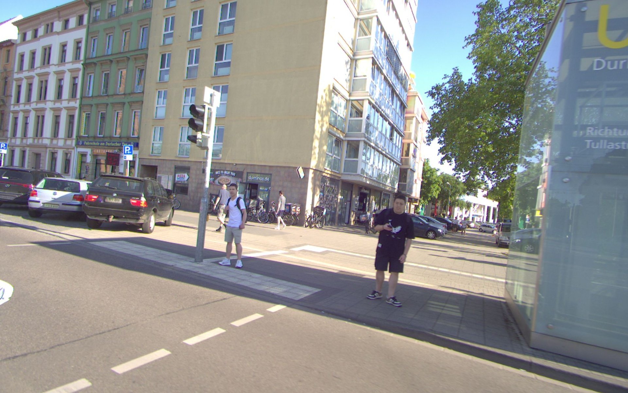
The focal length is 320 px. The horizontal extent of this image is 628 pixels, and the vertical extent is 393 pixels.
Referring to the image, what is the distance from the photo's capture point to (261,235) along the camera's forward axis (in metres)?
13.2

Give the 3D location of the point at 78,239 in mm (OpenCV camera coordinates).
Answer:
(-6041, 827, 8222)

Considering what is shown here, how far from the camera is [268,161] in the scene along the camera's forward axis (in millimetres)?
19676

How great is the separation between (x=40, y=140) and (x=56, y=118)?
3081 millimetres

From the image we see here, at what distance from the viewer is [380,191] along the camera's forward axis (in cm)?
3129

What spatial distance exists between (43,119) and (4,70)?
10.8 metres

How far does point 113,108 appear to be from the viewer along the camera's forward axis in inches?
1075

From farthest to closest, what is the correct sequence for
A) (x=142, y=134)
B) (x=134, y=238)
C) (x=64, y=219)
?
1. (x=142, y=134)
2. (x=64, y=219)
3. (x=134, y=238)

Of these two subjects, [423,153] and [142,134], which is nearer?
[142,134]

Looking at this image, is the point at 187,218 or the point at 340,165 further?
the point at 340,165

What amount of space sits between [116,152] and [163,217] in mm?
18936

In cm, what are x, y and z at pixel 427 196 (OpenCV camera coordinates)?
(2028, -143, 5857)

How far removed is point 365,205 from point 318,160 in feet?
34.4

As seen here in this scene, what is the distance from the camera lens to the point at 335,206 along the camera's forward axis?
22.3 metres

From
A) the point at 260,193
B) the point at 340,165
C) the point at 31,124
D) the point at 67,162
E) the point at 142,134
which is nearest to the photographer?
the point at 260,193

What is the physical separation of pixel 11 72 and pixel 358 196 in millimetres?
40936

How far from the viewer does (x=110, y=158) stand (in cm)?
2560

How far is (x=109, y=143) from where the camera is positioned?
2718 centimetres

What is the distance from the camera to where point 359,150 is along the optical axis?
21.9 meters

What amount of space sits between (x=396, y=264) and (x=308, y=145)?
14.0 metres

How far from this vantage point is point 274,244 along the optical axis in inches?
445

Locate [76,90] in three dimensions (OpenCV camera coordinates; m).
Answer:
(-22.24, -10.28, 30.04)

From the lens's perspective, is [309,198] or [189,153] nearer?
[309,198]
